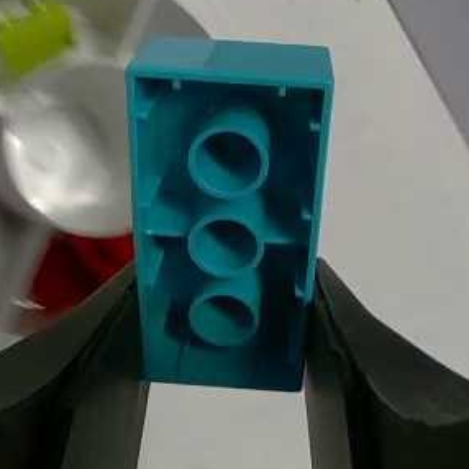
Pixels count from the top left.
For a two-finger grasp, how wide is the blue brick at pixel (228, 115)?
31 mm
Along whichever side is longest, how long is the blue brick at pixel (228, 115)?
63 mm
